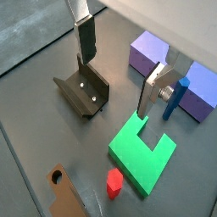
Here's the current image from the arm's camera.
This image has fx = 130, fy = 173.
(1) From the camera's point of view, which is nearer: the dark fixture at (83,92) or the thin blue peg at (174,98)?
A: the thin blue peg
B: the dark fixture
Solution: A
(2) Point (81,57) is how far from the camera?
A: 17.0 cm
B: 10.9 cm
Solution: A
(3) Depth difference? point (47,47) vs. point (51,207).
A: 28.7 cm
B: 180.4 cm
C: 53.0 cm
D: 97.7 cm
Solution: A
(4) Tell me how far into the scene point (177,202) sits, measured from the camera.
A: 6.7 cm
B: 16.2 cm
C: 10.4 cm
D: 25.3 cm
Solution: D
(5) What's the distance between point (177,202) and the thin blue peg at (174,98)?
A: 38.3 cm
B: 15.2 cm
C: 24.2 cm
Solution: B
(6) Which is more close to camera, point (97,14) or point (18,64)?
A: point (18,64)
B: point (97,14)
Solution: A
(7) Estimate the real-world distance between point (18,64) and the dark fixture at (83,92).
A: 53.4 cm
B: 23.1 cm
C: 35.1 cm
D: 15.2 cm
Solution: B
